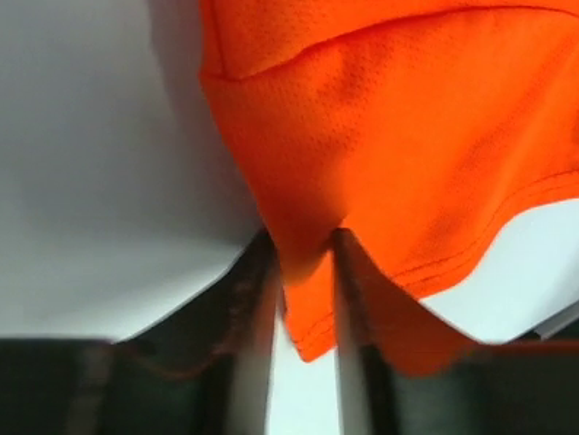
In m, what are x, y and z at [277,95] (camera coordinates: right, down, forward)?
(-0.002, -0.023, 0.105)

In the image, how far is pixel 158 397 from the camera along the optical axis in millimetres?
43

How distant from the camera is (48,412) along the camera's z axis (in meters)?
0.033

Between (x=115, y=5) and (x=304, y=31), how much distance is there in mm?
32

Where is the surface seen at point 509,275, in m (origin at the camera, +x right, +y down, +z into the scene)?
(0.117, 0.030, 0.302)

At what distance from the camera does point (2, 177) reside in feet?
0.318

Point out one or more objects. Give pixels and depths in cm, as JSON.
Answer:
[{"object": "orange fabric", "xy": [420, 97], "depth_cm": 13.3}]

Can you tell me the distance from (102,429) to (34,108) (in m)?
0.073

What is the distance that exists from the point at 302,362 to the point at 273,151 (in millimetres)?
115

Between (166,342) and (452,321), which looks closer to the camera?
(166,342)

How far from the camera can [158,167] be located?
11.5 cm

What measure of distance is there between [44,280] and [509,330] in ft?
1.100

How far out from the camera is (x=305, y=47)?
102 millimetres

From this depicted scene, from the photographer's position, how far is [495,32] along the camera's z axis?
137mm

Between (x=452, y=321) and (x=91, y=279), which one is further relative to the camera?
(x=452, y=321)

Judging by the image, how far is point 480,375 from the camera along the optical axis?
3.3 centimetres

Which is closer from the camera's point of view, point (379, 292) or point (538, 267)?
point (379, 292)

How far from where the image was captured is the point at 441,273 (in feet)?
0.663
